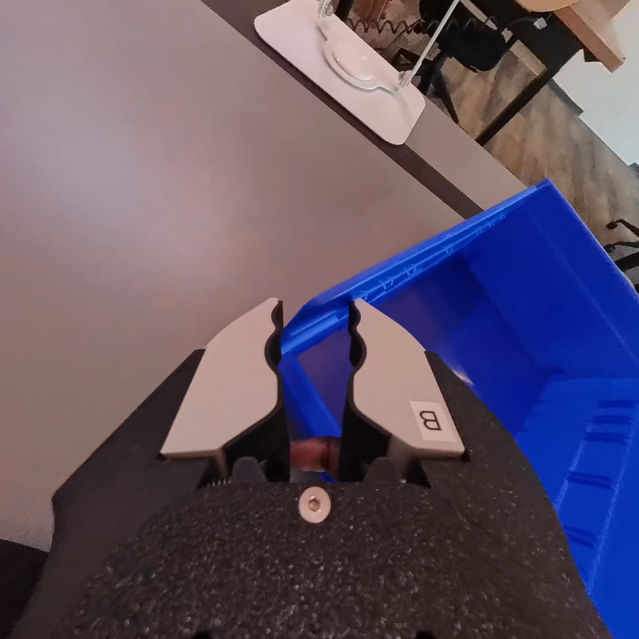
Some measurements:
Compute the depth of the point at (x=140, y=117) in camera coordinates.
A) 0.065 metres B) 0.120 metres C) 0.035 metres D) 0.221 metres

D

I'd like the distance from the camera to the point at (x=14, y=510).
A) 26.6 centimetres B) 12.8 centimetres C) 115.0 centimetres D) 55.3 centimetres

B

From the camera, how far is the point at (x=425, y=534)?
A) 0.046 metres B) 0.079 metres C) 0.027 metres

A

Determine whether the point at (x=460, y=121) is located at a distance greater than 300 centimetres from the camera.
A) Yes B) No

B

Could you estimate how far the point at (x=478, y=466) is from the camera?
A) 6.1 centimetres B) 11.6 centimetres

A

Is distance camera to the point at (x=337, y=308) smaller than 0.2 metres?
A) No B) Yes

B

